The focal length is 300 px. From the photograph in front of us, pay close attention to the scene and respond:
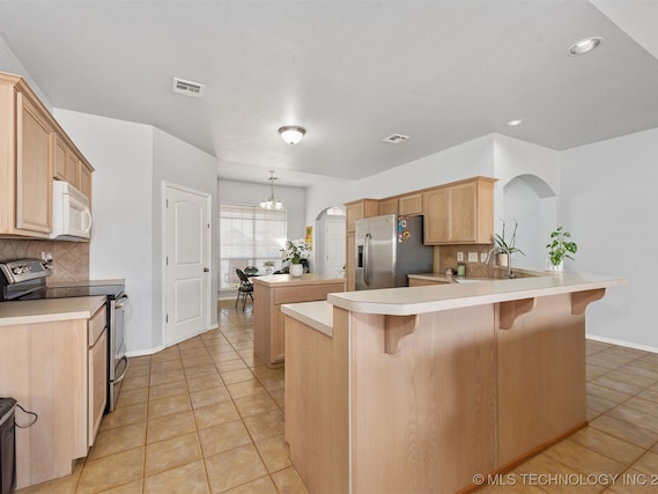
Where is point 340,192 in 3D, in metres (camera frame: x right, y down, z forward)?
(0.24, -1.24, 6.86)

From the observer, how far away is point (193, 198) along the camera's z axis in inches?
164

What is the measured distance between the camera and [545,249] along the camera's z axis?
4.78m

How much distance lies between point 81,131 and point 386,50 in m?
3.26

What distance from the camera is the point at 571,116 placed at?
339 cm

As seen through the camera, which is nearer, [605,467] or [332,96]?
[605,467]

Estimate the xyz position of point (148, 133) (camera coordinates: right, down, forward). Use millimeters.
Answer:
(-2134, -1335, 3430)

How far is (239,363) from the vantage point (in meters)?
3.21

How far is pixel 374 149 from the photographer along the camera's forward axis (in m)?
4.39

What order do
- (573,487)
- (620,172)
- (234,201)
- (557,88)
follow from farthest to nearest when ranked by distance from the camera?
1. (234,201)
2. (620,172)
3. (557,88)
4. (573,487)

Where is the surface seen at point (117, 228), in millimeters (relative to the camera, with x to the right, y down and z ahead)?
(-2410, -210, 3286)

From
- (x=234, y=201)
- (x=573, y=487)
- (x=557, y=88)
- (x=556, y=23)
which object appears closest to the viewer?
(x=573, y=487)

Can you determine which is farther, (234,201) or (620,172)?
(234,201)

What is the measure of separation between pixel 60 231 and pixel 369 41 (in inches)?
99.6

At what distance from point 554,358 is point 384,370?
1397mm

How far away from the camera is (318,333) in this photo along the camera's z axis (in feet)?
4.67

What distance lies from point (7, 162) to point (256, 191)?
241 inches

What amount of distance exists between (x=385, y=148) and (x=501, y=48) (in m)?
2.19

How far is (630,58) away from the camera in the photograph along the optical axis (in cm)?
238

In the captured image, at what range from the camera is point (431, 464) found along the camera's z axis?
1412 millimetres

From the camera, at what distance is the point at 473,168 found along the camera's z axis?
4080 mm

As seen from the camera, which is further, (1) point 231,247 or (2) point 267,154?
(1) point 231,247

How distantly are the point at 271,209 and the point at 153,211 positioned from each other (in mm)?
4218
